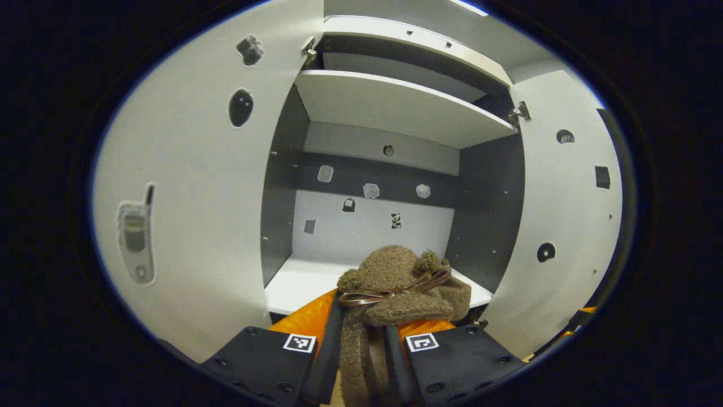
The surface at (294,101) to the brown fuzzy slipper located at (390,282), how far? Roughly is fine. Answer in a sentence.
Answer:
The 3D distance between the surface at (294,101) and the brown fuzzy slipper located at (390,282) comes to 36 cm.
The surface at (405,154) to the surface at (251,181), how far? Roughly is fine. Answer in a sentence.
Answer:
The 3D distance between the surface at (405,154) and the surface at (251,181) comes to 43 cm.
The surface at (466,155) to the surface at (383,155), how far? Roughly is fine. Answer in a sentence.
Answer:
The 3D distance between the surface at (466,155) and the surface at (383,155) comes to 28 cm.
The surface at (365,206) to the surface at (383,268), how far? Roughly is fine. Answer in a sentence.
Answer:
The 3D distance between the surface at (365,206) and the surface at (383,268) comes to 38 cm.
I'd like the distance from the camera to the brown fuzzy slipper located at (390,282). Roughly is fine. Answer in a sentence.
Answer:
The brown fuzzy slipper located at (390,282) is at a depth of 11 cm.
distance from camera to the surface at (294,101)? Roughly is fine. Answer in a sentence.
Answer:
Measured from the camera, the surface at (294,101) is 28 cm away.
